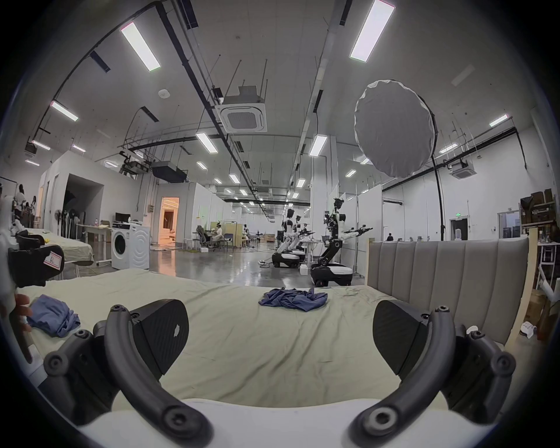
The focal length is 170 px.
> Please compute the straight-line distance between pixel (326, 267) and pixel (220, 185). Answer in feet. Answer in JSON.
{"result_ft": 24.6}
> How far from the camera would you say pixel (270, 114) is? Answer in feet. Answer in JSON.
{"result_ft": 17.6}
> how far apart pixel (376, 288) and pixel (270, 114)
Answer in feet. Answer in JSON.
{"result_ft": 21.1}
